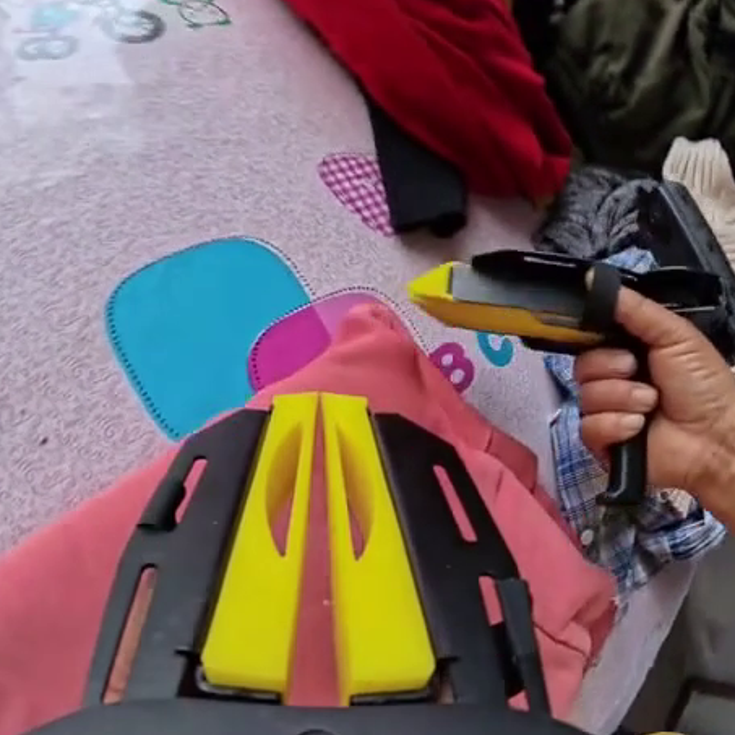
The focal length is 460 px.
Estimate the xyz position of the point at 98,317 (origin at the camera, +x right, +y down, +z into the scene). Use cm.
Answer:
(-16.6, -3.4, 25.0)

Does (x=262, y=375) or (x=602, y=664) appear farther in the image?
(x=602, y=664)

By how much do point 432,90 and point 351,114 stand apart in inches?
3.31

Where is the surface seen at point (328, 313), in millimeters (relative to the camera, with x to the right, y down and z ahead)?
(-28, -40, 337)

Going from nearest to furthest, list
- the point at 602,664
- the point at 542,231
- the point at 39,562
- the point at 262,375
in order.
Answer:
the point at 39,562 < the point at 262,375 < the point at 602,664 < the point at 542,231

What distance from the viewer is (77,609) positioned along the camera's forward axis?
18.2cm

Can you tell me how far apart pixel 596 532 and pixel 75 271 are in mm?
503

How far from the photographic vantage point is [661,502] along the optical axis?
1.423 feet

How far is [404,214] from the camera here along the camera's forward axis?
0.38 metres

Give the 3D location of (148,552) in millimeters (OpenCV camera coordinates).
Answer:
(-39, 33, 72)

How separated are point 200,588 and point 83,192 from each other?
305mm

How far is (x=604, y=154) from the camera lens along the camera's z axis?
0.54m

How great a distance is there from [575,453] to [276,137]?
1.273ft

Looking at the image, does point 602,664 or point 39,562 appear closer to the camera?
point 39,562

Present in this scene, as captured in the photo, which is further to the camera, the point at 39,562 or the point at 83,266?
the point at 83,266

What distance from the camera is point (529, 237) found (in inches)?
19.79

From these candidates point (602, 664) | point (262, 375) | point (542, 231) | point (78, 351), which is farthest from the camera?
point (542, 231)

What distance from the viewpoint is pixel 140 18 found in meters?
0.33

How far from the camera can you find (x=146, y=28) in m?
0.33

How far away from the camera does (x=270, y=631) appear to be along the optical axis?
0.205ft

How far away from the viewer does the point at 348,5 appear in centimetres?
34.4

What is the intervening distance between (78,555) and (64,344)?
126 mm

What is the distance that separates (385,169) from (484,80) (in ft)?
0.42
